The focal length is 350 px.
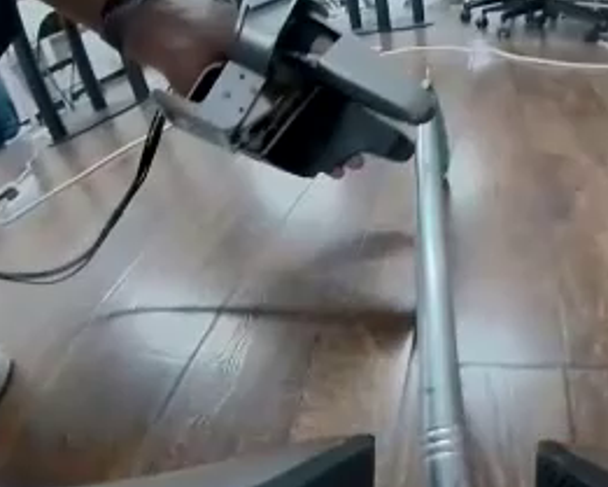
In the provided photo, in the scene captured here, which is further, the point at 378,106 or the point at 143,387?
the point at 143,387

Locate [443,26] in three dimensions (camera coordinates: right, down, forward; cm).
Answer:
(58.4, -106.8, 147.0)

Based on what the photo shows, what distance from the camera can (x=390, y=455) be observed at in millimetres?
169

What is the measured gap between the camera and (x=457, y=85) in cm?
64.5

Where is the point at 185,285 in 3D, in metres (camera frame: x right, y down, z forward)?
(-0.115, 0.039, 0.361)

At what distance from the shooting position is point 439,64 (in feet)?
2.74

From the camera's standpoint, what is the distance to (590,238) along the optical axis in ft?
0.75

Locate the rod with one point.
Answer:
[432, 346]

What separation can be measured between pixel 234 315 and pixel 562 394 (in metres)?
0.25

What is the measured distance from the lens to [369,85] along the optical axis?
20.1 cm

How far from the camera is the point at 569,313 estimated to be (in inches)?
7.29

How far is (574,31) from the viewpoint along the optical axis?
3.516 feet

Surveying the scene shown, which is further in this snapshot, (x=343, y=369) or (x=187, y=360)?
(x=187, y=360)

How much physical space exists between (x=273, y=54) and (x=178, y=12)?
7.9 cm

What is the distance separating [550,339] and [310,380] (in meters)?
0.16

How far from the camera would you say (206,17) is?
21.9 centimetres

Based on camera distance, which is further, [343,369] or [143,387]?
[143,387]

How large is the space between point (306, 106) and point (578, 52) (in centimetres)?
104.8
